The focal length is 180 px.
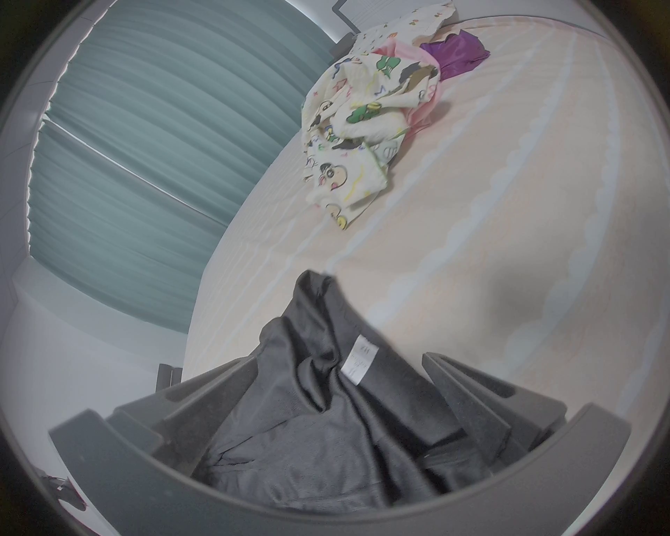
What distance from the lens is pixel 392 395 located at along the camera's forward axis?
9.4 cm

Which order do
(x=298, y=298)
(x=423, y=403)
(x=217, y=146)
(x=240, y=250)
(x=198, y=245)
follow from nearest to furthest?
(x=423, y=403), (x=298, y=298), (x=240, y=250), (x=217, y=146), (x=198, y=245)

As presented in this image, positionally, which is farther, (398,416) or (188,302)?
(188,302)

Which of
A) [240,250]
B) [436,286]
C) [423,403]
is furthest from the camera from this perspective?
[240,250]

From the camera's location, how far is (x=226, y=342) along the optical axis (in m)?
0.318

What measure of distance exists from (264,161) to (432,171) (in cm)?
148.0

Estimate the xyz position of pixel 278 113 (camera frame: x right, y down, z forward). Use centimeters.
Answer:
(-41.8, -115.5, 106.3)

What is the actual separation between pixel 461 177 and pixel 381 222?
3.24 inches

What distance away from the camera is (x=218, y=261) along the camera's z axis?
2.495 feet

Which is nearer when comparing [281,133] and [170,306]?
[281,133]

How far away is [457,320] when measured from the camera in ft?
0.305

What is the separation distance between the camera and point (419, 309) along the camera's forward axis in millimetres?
112

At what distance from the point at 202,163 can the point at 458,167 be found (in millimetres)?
1602

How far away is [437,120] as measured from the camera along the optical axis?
166 millimetres

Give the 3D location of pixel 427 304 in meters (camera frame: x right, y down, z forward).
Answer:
(0.061, 0.024, 0.110)

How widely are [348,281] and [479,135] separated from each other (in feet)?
0.640

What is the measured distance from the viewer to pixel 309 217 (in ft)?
0.895

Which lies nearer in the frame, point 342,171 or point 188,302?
point 342,171

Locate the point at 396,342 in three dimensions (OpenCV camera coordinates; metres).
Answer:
(0.042, 0.050, 0.113)

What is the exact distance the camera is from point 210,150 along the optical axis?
40.33 inches

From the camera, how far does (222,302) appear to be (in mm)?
442

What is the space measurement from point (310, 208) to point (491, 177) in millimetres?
245

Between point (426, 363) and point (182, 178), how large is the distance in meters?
1.721
